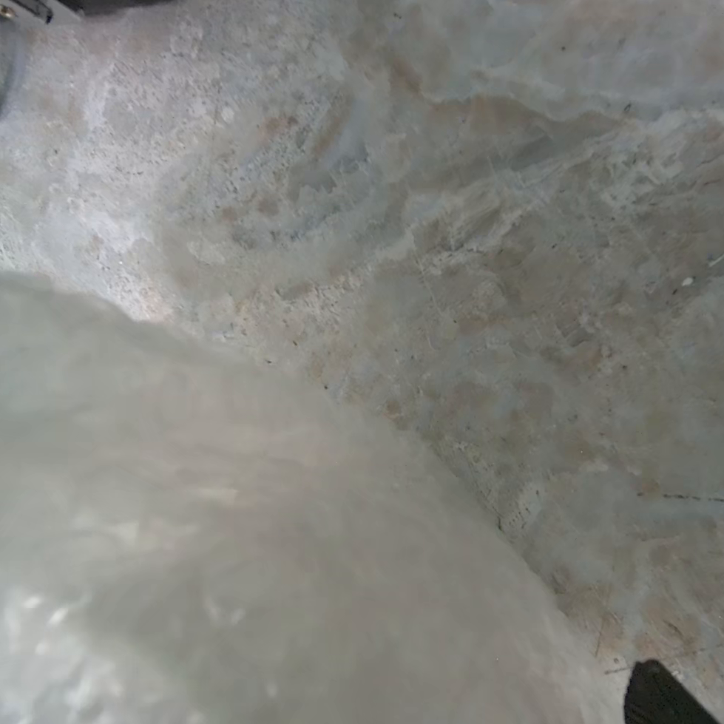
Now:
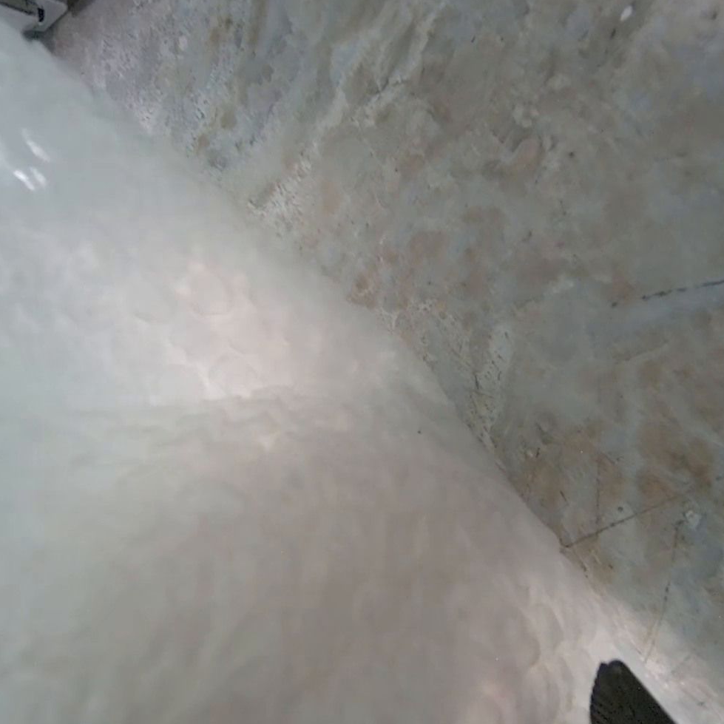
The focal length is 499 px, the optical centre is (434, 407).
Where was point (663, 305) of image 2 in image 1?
[680, 506]
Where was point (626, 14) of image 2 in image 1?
[687, 282]
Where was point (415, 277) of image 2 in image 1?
[457, 420]
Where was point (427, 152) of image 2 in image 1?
[491, 318]
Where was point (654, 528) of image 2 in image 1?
hidden
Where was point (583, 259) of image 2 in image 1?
[620, 452]
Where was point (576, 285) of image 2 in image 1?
[610, 470]
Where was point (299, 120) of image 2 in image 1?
[357, 240]
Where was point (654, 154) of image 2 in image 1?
[692, 391]
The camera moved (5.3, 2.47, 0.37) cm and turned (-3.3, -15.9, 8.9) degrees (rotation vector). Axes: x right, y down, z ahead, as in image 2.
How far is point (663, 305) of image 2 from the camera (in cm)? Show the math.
Same point in image 1: (680, 506)
Lens distortion: small
Corrected for the turn = (680, 506) rotated by (3.3, 15.9, -8.9) degrees = (896, 435)
Shift in x = 896 - 663 = 233 px
Pixels from centre = 896 - 434 = 462 px
Depth = (focal length * move right - pixels from centre * move ahead) / shift = (499 * 5.3 - 462 * 0.37) / 233 = (2644.7 - 170.94) / 233 = 2473.76 / 233 = 10.6 cm
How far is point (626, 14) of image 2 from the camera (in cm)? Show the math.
Same point in image 1: (687, 282)
Lens distortion: small, but non-square pixels can throw off triangulation
Depth ≈ 10.1 cm
